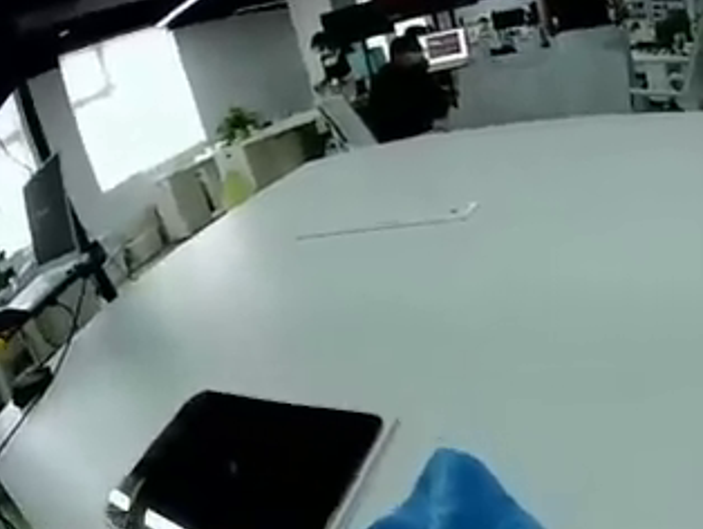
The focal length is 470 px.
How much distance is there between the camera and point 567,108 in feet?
3.55

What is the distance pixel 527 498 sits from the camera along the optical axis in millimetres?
221

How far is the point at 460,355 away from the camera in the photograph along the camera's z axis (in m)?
0.35

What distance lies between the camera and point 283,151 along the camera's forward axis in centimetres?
441.1

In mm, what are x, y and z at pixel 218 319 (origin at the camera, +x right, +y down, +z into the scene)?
(-172, 64, 587)

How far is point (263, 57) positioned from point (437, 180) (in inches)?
236.02

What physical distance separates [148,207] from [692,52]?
4912mm

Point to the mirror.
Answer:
(251, 467)

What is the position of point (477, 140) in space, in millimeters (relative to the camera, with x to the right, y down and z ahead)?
(266, -280, 991)

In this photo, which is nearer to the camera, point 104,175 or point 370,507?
point 370,507

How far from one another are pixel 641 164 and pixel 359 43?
3.69m

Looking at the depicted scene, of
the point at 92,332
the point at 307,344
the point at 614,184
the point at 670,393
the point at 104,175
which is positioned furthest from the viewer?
the point at 104,175

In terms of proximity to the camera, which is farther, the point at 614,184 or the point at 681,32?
the point at 681,32

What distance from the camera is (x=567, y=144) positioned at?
782 millimetres

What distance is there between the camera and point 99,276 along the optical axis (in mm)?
1072

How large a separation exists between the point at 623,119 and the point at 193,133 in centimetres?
520.2

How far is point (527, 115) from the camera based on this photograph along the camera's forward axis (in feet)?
3.80

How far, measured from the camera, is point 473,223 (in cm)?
57.5
